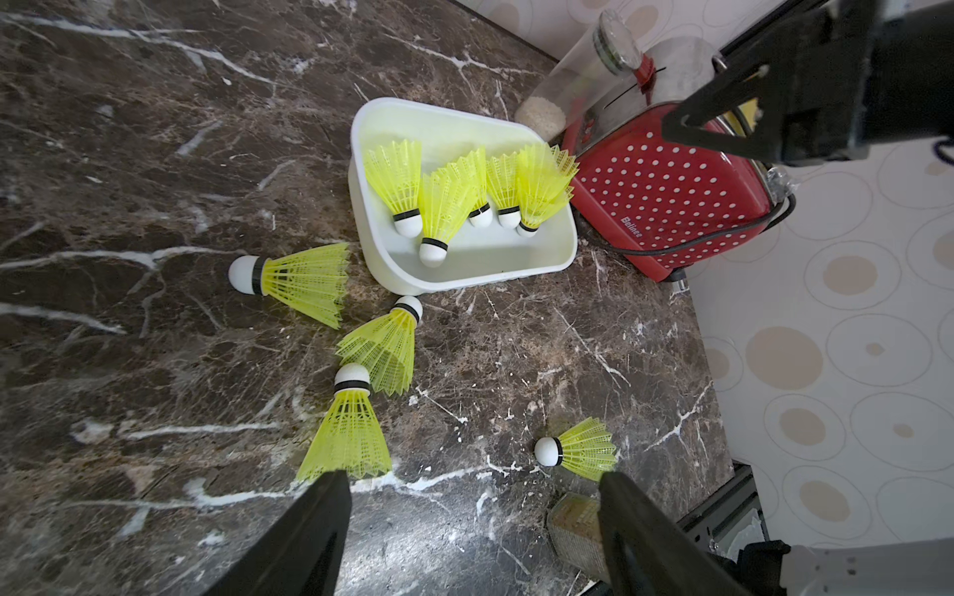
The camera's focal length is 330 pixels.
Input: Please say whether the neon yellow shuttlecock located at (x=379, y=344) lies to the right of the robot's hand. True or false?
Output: False
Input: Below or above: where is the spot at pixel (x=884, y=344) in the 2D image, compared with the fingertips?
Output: Above
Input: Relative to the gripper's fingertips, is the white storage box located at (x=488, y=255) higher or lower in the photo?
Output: Higher
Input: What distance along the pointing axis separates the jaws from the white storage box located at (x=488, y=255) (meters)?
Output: 0.31 m
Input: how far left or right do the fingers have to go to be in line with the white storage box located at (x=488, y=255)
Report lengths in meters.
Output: 0.02 m right
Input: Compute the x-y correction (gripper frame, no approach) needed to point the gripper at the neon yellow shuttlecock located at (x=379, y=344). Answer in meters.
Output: 0.07 m left; 0.05 m down
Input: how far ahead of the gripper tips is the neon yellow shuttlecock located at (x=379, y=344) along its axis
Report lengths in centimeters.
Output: 14 cm
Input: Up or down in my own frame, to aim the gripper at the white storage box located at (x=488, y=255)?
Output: Down
